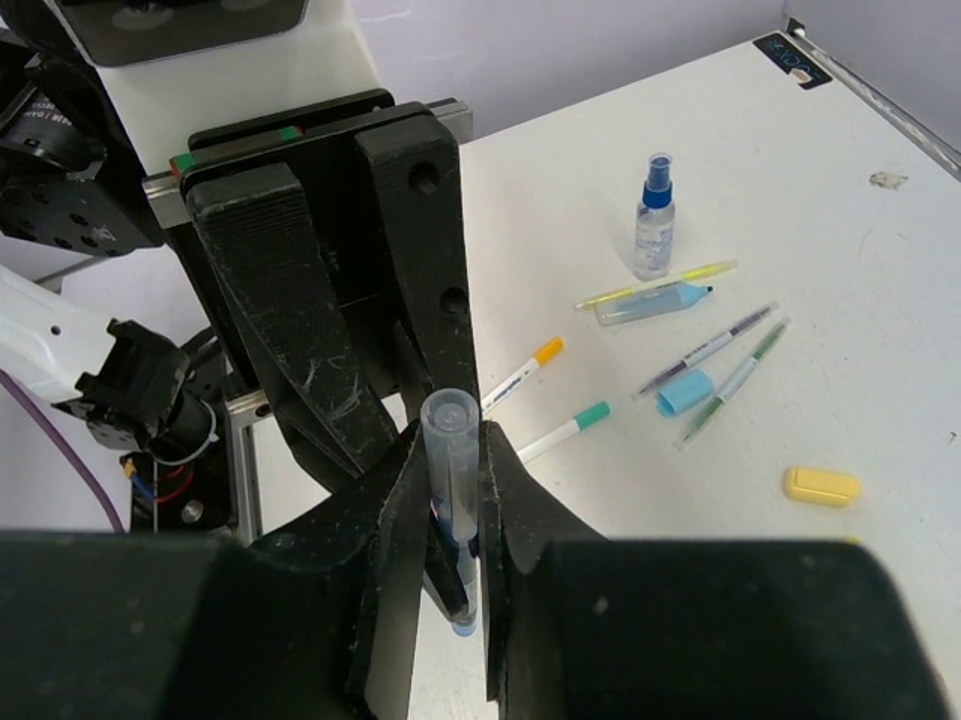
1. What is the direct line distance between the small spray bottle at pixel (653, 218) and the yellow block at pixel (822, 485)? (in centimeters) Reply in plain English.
The direct distance between the small spray bottle at pixel (653, 218) and the yellow block at pixel (822, 485) works out to 24 cm.
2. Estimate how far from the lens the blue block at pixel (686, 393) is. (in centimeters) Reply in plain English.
Looking through the camera, the blue block at pixel (686, 393) is about 47 cm away.
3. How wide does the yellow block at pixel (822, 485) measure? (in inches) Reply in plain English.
The yellow block at pixel (822, 485) is roughly 1 in across.
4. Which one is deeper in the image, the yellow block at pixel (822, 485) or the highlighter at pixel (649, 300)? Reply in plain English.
In terms of distance to the camera, between the highlighter at pixel (649, 300) and the yellow block at pixel (822, 485) the larger belongs to the highlighter.
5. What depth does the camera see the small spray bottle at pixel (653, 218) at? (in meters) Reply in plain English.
The small spray bottle at pixel (653, 218) sits 0.48 m from the camera.
